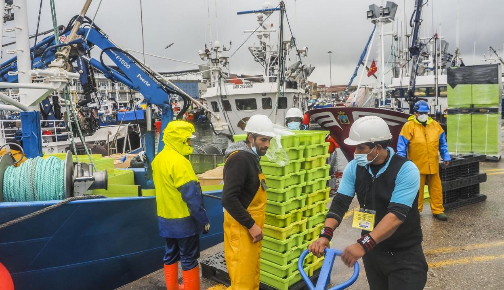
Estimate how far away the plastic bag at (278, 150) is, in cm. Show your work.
Endpoints: (276, 135), (286, 165)
Real span ≈ 30.1 cm
Span in the image = √((286 − 276)² + (165 − 135)²) = 32 px
Focal length ≈ 340 px
Depth = focal length × real span / span in the image = 340 × 30.1 / 32 = 319.8 cm
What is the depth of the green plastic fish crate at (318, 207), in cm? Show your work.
Endpoints: (303, 207), (330, 200)
Real span ≈ 29.9 cm
Span in the image = √((330 − 303)² + (207 − 200)²) = 28 px
Depth = focal length × real span / span in the image = 340 × 29.9 / 28 = 363.1 cm
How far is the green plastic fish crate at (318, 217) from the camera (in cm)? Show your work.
Endpoints: (306, 228), (328, 209)
Real span ≈ 31.1 cm
Span in the image = √((328 − 306)² + (228 − 209)²) = 29 px
Depth = focal length × real span / span in the image = 340 × 31.1 / 29 = 364.6 cm
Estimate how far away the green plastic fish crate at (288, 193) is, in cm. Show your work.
Endpoints: (266, 189), (305, 185)
Real span ≈ 37.5 cm
Span in the image = √((305 − 266)² + (189 − 185)²) = 39 px
Depth = focal length × real span / span in the image = 340 × 37.5 / 39 = 326.9 cm
